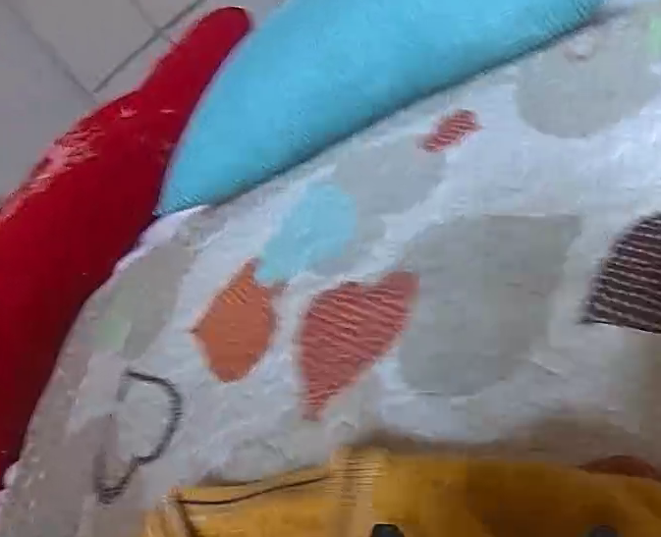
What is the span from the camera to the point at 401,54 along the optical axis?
442mm

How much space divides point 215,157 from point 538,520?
44.5cm

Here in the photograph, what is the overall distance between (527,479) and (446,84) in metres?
0.351

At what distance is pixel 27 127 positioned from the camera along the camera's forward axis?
1.975 meters

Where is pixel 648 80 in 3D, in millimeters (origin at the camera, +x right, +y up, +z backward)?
(175, 117, -304)

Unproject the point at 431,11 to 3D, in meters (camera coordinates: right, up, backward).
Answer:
(0.065, 0.197, -0.425)

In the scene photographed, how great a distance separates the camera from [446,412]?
0.240 meters

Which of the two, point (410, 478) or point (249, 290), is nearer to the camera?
point (410, 478)

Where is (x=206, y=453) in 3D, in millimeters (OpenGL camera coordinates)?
(-76, -104, -341)

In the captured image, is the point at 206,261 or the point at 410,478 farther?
the point at 206,261

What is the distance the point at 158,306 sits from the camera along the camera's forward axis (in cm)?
52.2

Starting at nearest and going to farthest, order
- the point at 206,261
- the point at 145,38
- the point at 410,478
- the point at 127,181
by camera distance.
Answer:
1. the point at 410,478
2. the point at 206,261
3. the point at 127,181
4. the point at 145,38

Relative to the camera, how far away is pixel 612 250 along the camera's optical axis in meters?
0.240

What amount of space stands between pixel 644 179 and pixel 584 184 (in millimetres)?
32

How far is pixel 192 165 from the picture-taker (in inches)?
21.34

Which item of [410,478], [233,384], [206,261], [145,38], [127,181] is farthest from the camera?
[145,38]

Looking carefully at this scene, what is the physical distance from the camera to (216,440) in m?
0.344

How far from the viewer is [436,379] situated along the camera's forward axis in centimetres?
25.5

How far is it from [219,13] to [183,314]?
2.992 ft

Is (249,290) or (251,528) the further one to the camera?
(249,290)

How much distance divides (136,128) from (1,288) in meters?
0.320

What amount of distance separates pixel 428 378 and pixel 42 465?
1.354 ft

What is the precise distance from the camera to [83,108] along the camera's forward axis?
2.262 meters
